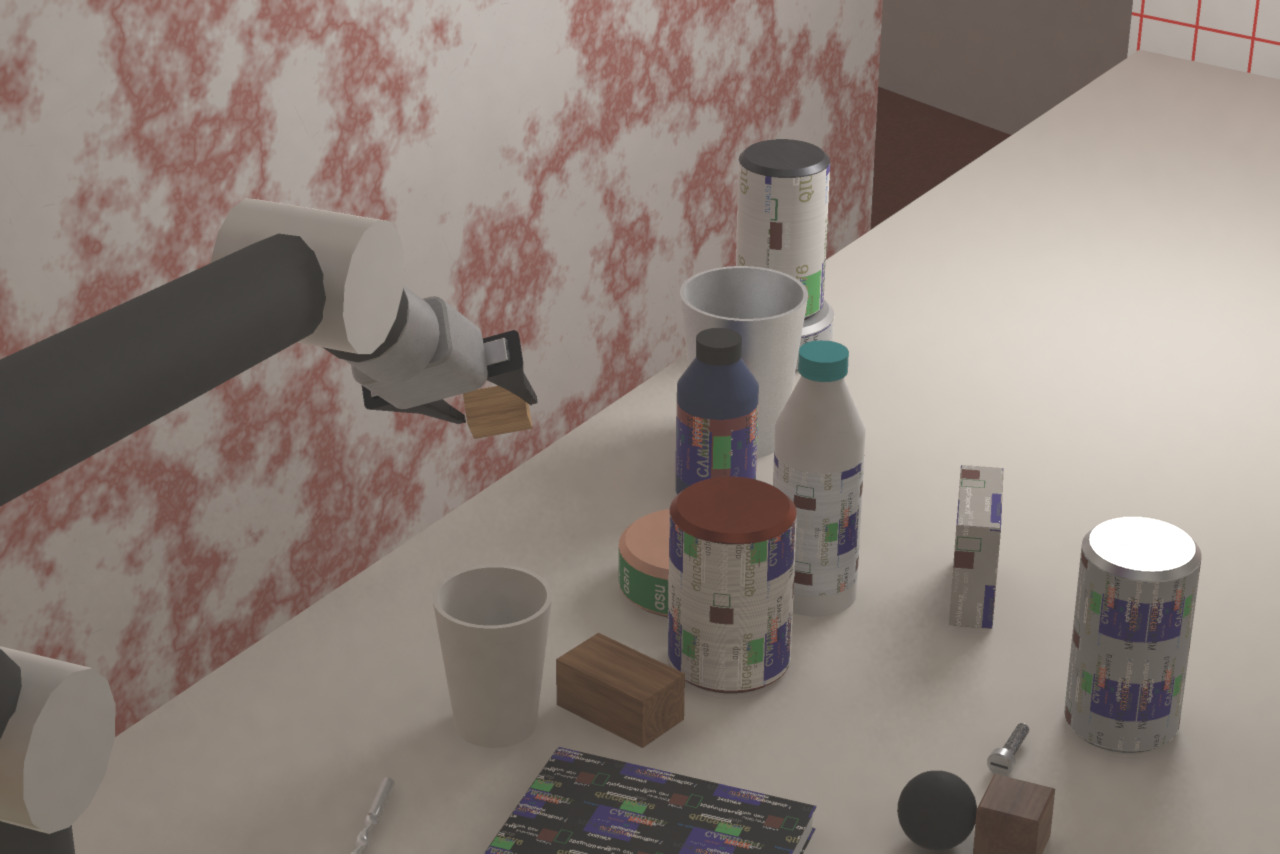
point-to-point distance the bottle at (822, 478)–the spot at (163, 309): 0.48 meters.
the spot at (151, 644) distance from lens: 1.91 meters.
the box at (976, 547) distance to camera: 1.51 meters.
the bottle at (822, 478) vs the spot at (688, 110) farther: The spot at (688, 110).
camera-to-can at (785, 212) distance: 1.79 meters.
estimated depth of the block at (495, 412): 1.57 meters.
